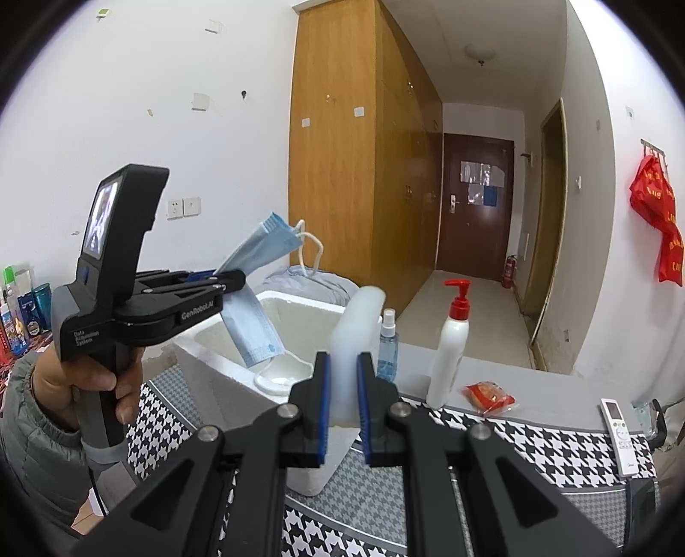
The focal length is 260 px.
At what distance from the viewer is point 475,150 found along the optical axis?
2.916m

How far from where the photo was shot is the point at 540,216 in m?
1.966

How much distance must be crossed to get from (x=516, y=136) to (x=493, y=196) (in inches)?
39.64

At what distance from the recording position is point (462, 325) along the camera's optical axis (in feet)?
1.067

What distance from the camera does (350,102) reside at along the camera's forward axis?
1.206 meters

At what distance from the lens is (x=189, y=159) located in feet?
3.083

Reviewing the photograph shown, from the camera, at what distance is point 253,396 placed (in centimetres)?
18.1

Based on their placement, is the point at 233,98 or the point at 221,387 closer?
the point at 221,387

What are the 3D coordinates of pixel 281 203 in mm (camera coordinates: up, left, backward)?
(554, 390, -1562)

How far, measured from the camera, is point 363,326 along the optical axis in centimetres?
13.7

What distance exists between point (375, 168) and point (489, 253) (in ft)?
9.035

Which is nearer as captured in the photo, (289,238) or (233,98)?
(289,238)

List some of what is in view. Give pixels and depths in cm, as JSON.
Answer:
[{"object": "spray bottle", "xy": [388, 343], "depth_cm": 41.0}]

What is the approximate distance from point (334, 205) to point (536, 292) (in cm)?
221.1

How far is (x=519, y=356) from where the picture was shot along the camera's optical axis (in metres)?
1.651

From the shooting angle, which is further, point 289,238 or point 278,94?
point 278,94

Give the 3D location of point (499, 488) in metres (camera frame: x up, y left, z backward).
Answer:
(-0.047, -0.037, -0.040)

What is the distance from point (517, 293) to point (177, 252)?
331.9 centimetres
